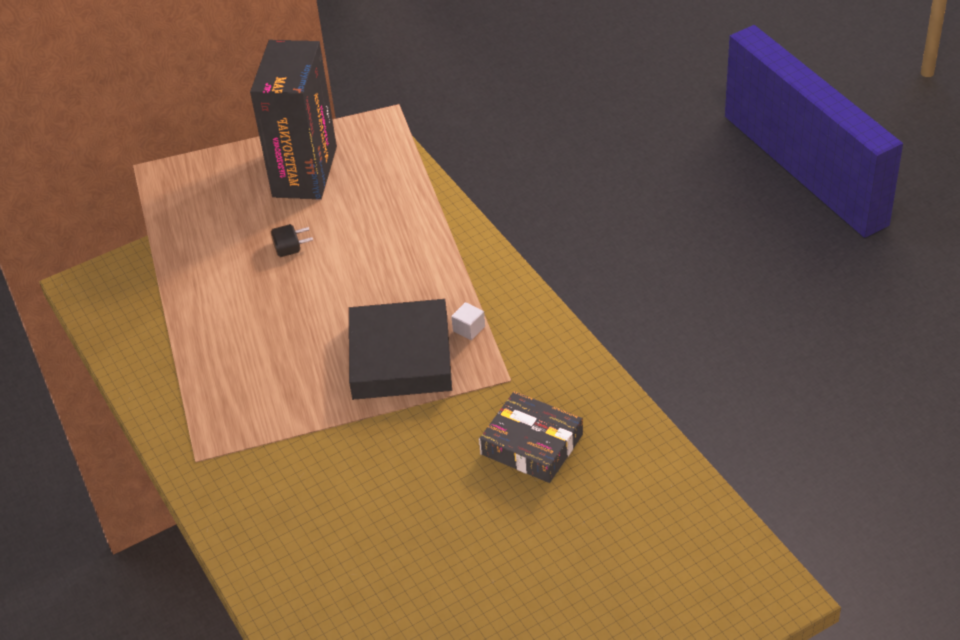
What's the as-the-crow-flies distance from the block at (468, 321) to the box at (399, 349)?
About 0.3 feet
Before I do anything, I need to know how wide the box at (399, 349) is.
About 0.4 feet
